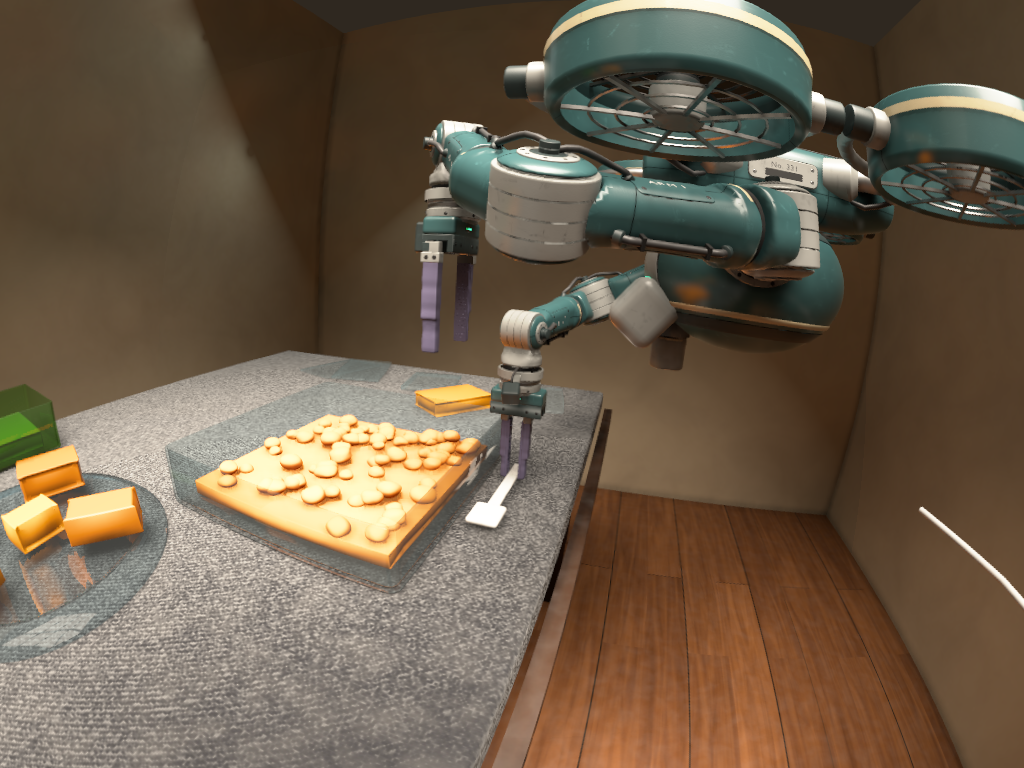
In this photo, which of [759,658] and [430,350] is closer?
[430,350]

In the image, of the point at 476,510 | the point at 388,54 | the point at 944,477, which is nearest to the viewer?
the point at 476,510

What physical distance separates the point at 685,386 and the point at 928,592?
1.43 meters

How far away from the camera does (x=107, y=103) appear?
0.93 meters

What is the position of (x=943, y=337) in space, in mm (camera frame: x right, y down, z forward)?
(1615, -174, 1132)

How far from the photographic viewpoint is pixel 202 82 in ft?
4.28

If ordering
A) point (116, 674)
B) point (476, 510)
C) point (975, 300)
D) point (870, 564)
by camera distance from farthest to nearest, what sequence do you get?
point (870, 564), point (975, 300), point (476, 510), point (116, 674)

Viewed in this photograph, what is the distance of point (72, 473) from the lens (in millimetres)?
445

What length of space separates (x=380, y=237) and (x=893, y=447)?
8.874 feet

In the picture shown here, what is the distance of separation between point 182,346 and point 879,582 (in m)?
3.11

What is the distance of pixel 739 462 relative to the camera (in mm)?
2046

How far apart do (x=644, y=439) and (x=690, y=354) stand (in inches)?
18.74

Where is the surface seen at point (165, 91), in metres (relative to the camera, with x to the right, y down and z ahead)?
(-1.384, -1.168, 1.150)

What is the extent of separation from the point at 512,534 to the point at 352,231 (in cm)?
222.0

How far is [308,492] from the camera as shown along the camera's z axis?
53.6cm

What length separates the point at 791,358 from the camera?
186.7 cm

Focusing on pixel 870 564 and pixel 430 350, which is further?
pixel 870 564

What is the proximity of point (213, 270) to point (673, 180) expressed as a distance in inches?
76.93

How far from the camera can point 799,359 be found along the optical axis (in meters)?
1.86

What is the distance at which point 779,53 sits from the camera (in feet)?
0.69

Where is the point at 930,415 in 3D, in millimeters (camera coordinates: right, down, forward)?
(1589, 120, 1187)

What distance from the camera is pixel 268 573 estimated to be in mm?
433
